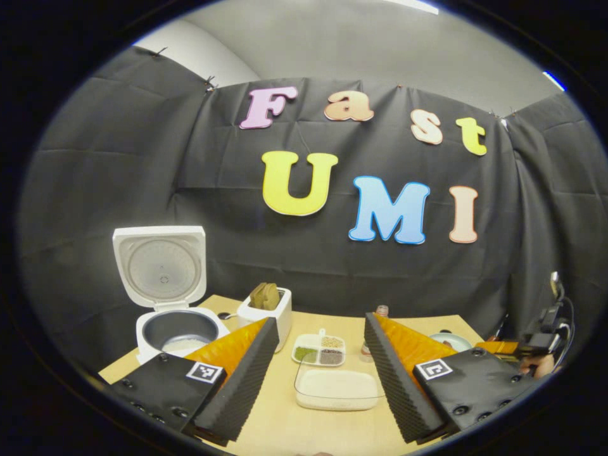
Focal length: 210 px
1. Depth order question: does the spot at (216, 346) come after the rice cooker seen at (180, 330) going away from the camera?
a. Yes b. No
b
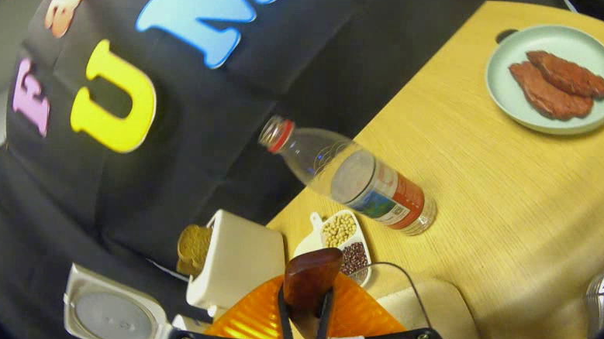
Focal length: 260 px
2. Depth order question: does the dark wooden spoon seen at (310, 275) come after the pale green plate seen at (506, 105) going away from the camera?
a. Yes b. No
b
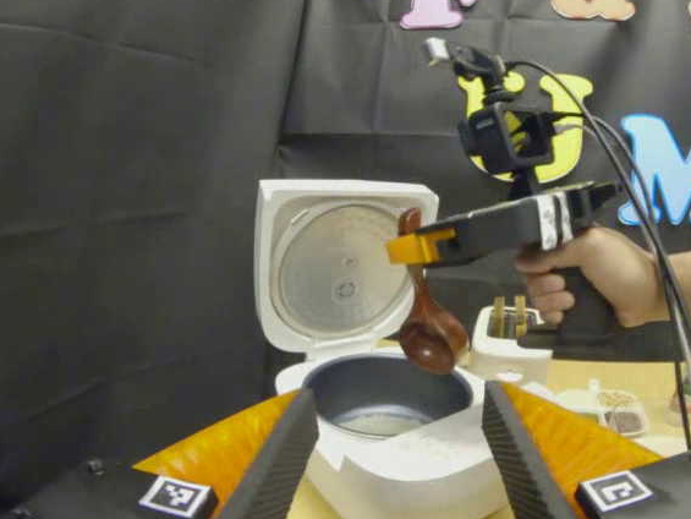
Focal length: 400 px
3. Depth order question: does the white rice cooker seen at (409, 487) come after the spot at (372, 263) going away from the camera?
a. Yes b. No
b
